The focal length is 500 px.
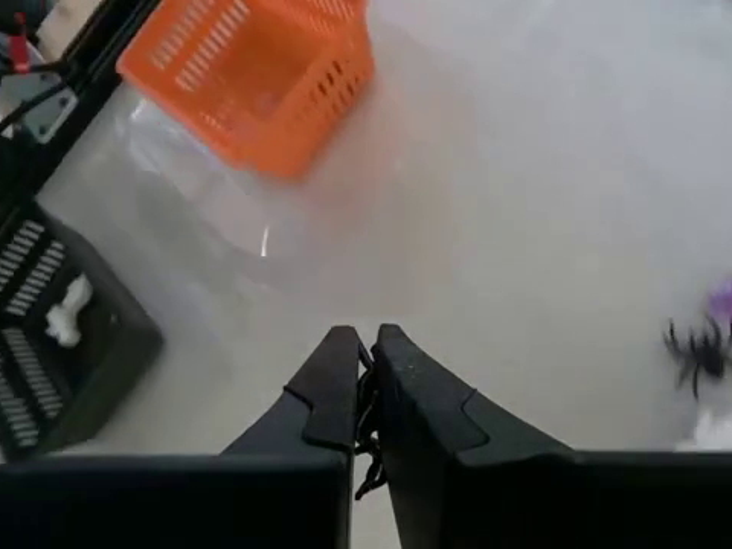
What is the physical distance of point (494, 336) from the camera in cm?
23.8

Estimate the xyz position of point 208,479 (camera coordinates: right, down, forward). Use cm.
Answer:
(-1.1, 1.4, 3.4)

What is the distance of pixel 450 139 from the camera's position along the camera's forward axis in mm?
274

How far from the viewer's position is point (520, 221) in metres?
0.248

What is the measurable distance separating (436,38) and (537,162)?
0.336 feet

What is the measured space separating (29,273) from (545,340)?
354 mm

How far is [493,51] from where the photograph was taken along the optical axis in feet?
0.913

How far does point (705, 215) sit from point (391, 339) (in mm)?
185

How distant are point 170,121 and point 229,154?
0.149m

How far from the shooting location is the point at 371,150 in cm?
29.2

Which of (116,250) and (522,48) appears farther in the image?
(116,250)

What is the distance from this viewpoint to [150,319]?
0.316 meters

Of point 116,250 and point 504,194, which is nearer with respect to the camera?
point 504,194

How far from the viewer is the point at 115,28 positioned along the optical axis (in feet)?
1.366

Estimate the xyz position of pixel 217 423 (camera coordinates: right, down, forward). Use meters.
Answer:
(-0.087, 0.087, 0.283)

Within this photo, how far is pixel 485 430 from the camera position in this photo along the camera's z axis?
0.066m

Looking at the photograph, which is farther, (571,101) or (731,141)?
(571,101)

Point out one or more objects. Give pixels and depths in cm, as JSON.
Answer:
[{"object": "black tray", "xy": [49, 343], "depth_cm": 34.7}]
